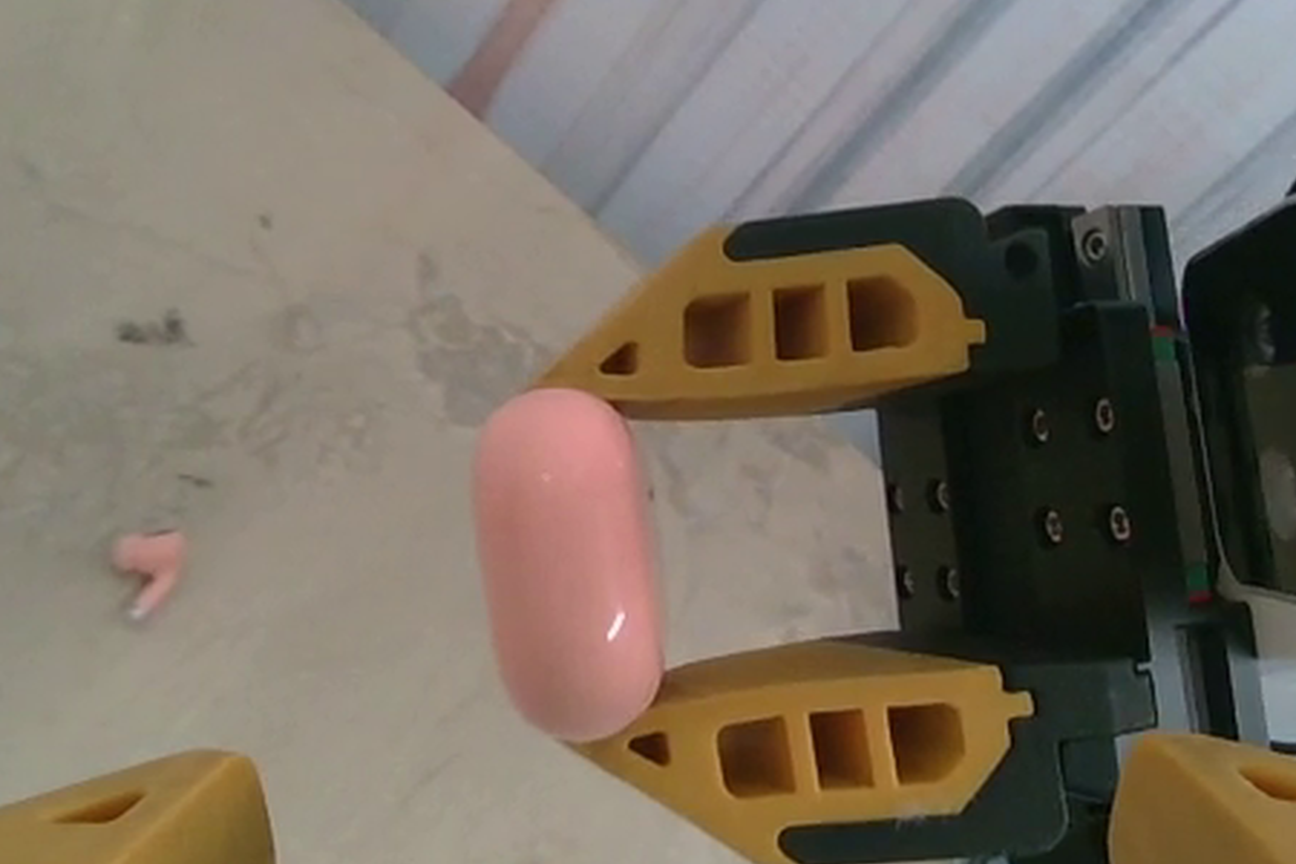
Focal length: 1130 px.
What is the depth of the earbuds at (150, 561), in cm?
38.2
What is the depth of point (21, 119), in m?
0.484
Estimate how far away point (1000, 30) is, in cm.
67.6
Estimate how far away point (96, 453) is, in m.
0.403
